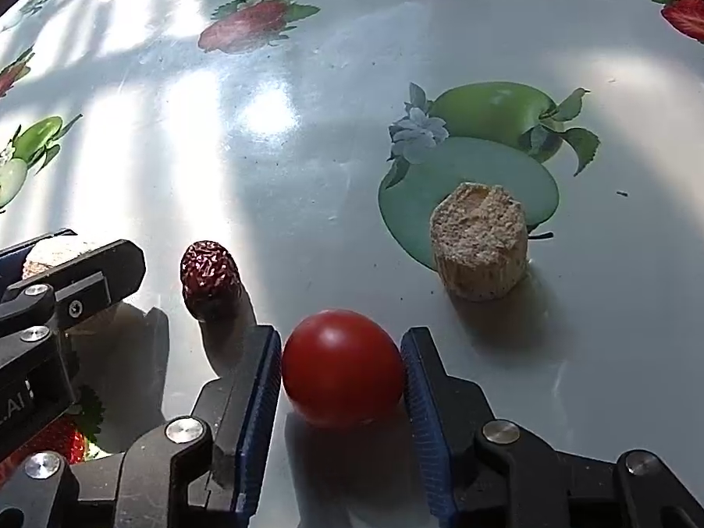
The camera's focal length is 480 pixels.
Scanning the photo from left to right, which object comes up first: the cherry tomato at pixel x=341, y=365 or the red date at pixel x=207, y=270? the red date
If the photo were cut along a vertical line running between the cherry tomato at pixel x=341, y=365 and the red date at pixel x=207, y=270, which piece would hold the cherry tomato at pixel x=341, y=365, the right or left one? right
